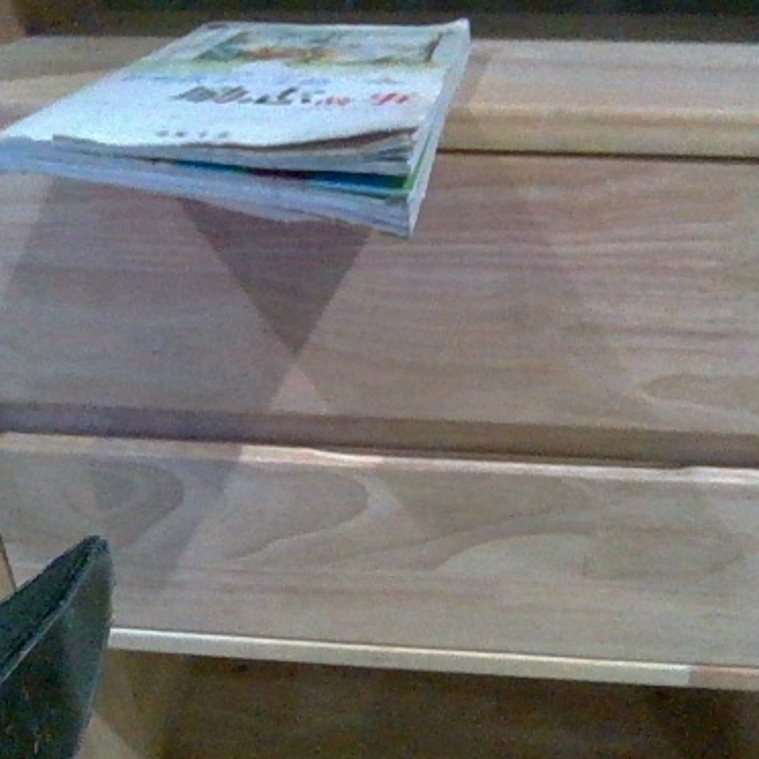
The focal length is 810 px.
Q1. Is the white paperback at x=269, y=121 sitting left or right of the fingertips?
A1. Left

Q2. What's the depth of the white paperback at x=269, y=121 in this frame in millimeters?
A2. 262 millimetres

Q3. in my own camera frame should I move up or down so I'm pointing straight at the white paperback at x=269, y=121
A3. Up

